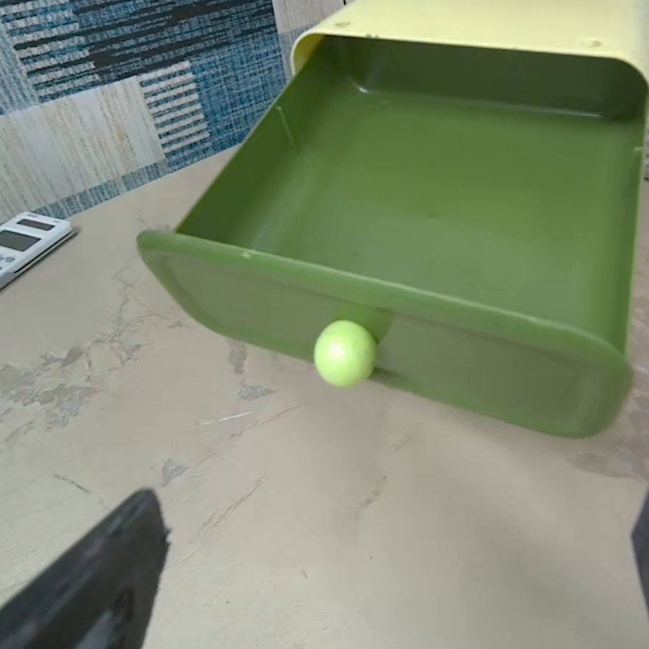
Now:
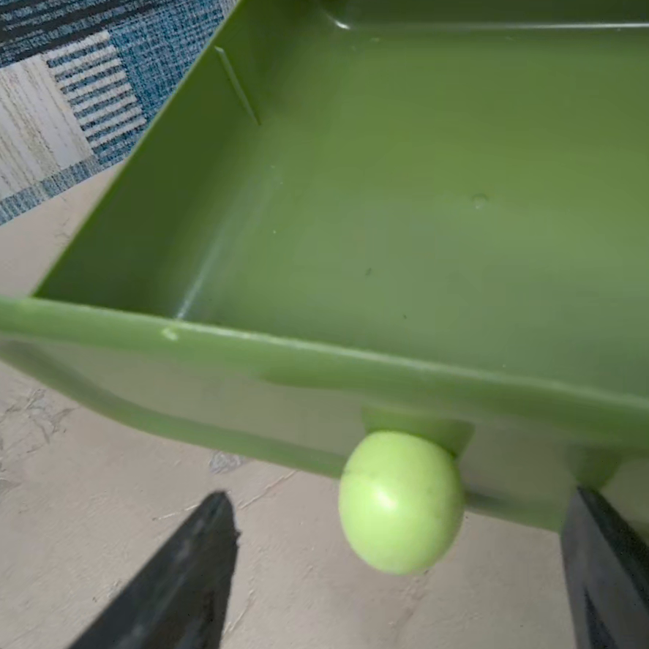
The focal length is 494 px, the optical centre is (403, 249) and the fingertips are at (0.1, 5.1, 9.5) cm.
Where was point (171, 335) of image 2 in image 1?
[247, 256]
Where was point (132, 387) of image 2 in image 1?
[211, 300]
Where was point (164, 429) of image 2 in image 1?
[224, 330]
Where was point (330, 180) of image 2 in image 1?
[335, 199]
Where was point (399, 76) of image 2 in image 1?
[390, 135]
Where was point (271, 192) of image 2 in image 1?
[297, 203]
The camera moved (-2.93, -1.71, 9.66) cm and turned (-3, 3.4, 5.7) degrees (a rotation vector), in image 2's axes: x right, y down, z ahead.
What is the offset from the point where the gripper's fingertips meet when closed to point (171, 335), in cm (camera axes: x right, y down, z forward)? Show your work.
Match in image 1: (247, 256)
Lens distortion: small
Without the rotation = (247, 256) rotated by (3, -3.4, -5.7) degrees = (214, 247)
Disparity in y = 247 − 335 = -88 px
Pixels from centre = 247 − 249 = -2 px
Depth = (focal length × move down − pixels from centre × move ahead) / disparity = (494 × (-1.71) − (-2) × 9.66) / (-88) = (-844.74 − (-19.32)) / (-88) = -825.42 / (-88) = 9.4 cm
Right of the camera = (x − centre x) × depth / focal length = (171 − 403) × 9.4 / 494 = -4.4 cm
Down from the camera = (y − centre y) × depth / focal length = (335 − 249) × 9.4 / 494 = 1.6 cm
From the fingertips = (right, down, depth) − fingertips = (-4.4, 1.6, 9.4) − (0.1, 5.1, 9.5) = (-4.5, -3.5, -0.1) cm
Between the fingers? no
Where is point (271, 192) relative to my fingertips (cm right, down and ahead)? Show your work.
Match in image 1: (297, 203)
Lens distortion: small, but non-square pixels can throw off triangulation
Depth ≈ 18.0 cm
Right of the camera ≈ -4.8 cm
Down from the camera ≈ -1.9 cm
From the fingertips = (right, down, depth) − fingertips = (-4.8, -1.9, 18.0) − (0.1, 5.1, 9.5) = (-4.9, -7.0, 8.5) cm
Between the fingers? no
